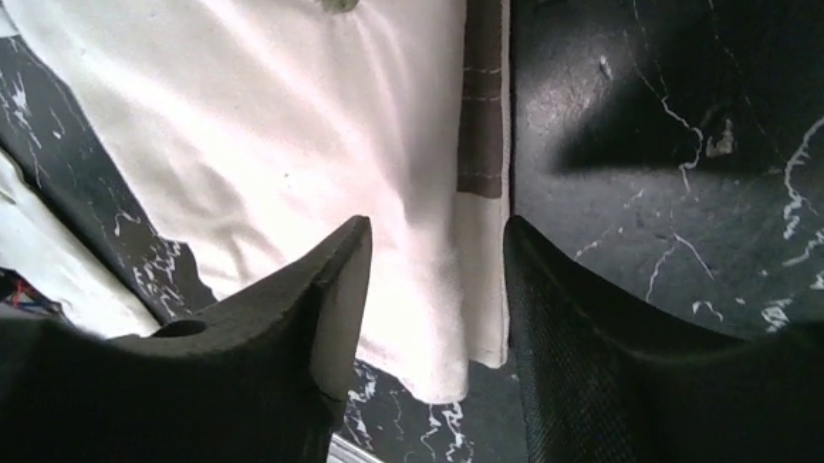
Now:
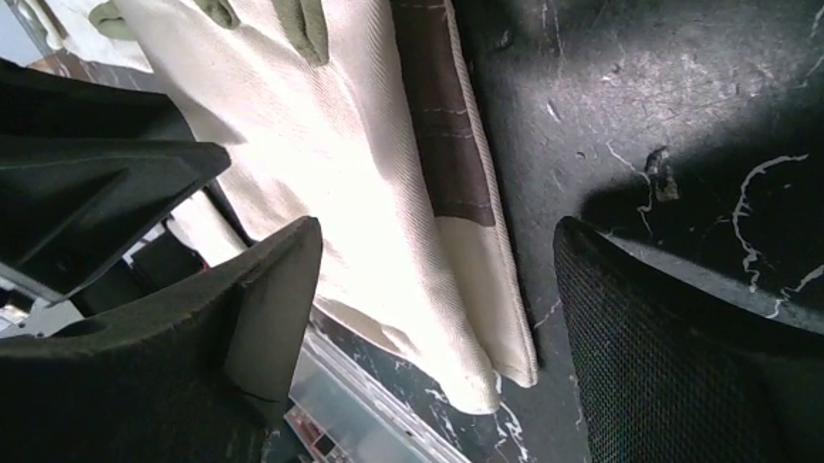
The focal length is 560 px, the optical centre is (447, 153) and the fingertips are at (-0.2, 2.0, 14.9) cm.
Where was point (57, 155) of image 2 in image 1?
out of view
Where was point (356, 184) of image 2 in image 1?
[343, 162]
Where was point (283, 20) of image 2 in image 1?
out of view
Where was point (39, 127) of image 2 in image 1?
out of view
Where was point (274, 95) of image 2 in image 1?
[246, 54]
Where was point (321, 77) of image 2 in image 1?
[339, 27]
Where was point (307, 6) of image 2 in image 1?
out of view
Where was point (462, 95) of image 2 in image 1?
[500, 52]
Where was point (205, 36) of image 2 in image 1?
out of view
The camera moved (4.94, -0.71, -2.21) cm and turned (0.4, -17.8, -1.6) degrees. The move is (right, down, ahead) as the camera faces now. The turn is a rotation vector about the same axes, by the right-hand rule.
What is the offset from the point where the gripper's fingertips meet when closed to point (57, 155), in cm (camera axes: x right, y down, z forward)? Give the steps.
In image 1: out of view, so can't triangulate
Estimated depth ~ 18.9 cm
Right of the camera ~ -13.4 cm
Down from the camera ~ 0.1 cm
Offset = (right, down, depth) - fingertips = (-13.4, 0.1, 18.9) - (-0.2, 2.0, 14.9) = (-13.2, -1.9, 4.0) cm
Between the fingers? no
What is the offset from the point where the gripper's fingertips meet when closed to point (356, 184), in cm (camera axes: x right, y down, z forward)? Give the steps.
In image 1: (343, 162)
Lens distortion: small
Without the rotation = (343, 162) rotated by (-0.4, 17.8, 1.6) degrees = (518, 165)
Disparity in x = 518 - 356 = 162 px
Pixels from centre = 518 - 447 = 71 px
Depth = (focal length * move right - pixels from centre * move ahead) / disparity = (560 * 4.94 - 71 * (-2.21)) / 162 = (2766.4 - (-156.91)) / 162 = 2923.31 / 162 = 18.0 cm
Right of the camera = (x - centre x) * depth / focal length = (356 - 447) * 18.0 / 560 = -2.9 cm
Down from the camera = (y - centre y) * depth / focal length = (184 - 153) * 18.0 / 560 = 1.0 cm
Offset = (right, down, depth) - fingertips = (-2.9, 1.0, 18.0) - (-0.2, 2.0, 14.9) = (-2.7, -1.0, 3.1) cm
Between the fingers? no
